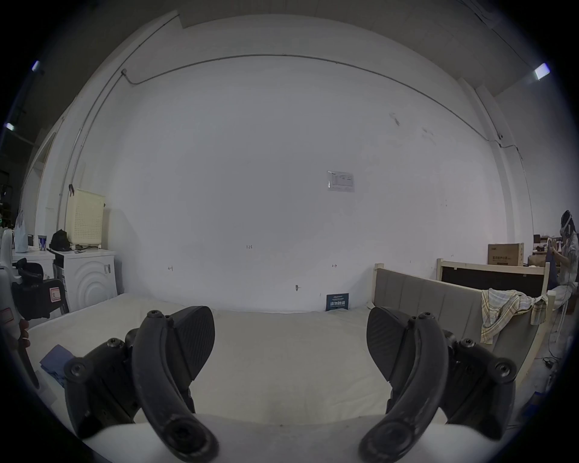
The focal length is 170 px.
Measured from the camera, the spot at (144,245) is 109.9cm away.
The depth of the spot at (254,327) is 86.5cm.
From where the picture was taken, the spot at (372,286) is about 116.2cm away.
